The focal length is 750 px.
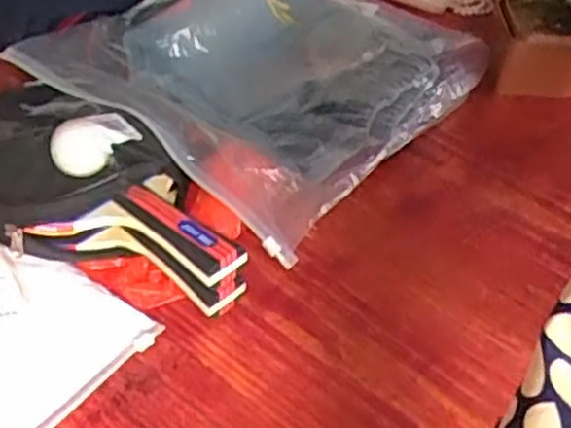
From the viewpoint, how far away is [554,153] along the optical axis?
69.5 centimetres

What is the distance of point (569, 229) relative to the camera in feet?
1.95

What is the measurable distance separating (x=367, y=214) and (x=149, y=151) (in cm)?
17.8

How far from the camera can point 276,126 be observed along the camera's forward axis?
0.63 m

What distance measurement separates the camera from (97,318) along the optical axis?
0.48m

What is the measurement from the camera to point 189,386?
0.47 metres

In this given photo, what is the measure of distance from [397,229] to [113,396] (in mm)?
249

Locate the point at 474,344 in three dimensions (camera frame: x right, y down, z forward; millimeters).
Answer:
(127, 88, 509)

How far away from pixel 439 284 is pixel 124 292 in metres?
0.22

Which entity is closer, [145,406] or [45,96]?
[145,406]

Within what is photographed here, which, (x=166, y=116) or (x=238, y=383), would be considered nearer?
(x=238, y=383)

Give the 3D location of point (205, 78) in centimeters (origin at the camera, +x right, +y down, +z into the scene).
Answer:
(-6.9, -11.7, 64.4)

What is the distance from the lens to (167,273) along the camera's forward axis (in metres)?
0.51

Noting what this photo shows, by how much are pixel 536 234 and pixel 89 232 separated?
0.34 meters

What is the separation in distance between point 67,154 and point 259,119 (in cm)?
17.6

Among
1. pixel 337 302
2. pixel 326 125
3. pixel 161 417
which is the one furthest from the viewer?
pixel 326 125

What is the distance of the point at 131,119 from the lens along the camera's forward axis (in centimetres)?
54.6

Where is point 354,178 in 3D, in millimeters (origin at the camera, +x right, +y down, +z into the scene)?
(52, -27, 567)

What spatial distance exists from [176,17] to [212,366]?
1.086 ft

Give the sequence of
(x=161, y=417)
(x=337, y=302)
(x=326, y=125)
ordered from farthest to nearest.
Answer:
(x=326, y=125) > (x=337, y=302) > (x=161, y=417)

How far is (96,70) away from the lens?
1.973 ft

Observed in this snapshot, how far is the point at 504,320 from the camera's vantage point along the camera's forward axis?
52.5 centimetres

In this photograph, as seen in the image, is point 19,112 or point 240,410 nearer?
point 240,410
